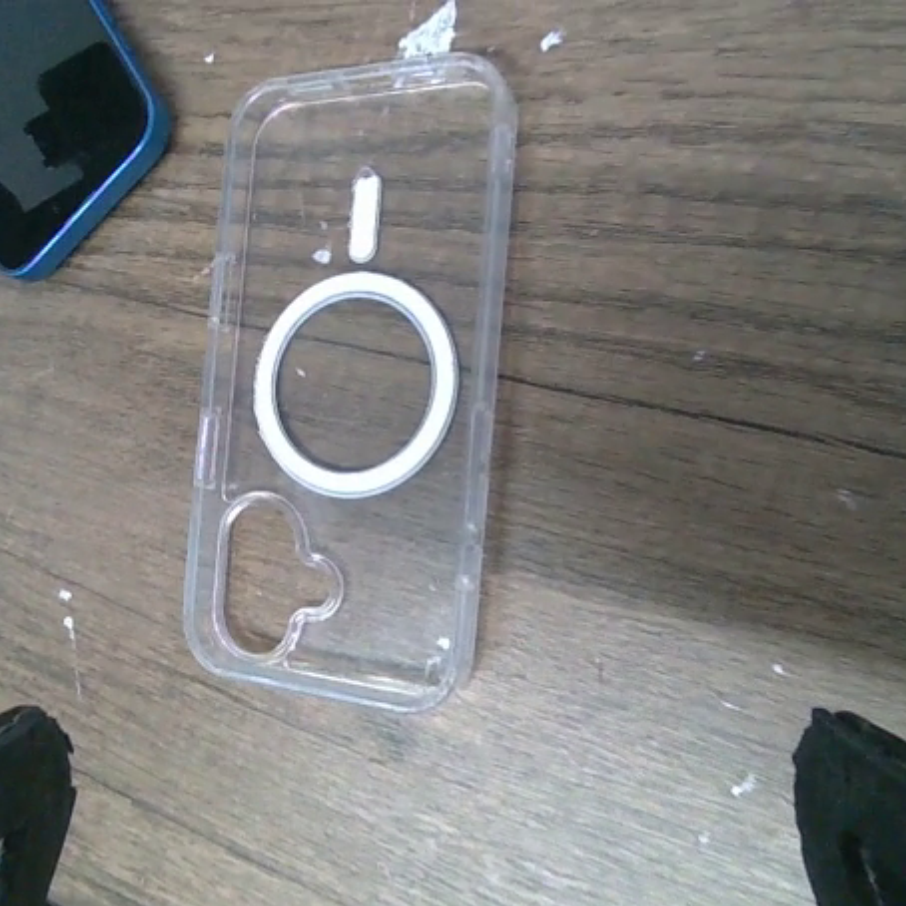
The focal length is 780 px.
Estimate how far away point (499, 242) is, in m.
0.182
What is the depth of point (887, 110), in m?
0.152
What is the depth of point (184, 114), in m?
0.219
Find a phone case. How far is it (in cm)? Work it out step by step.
Location: (348, 380)
Endpoints: (323, 697), (376, 64)
Span in the image = sqrt((376 - 323)**2 + (697 - 64)**2) = 635 px
Actual span ~ 16.0 cm
Distance = focal length * actual span / span in the image = 780 * 16.0 / 635 = 19.7 cm
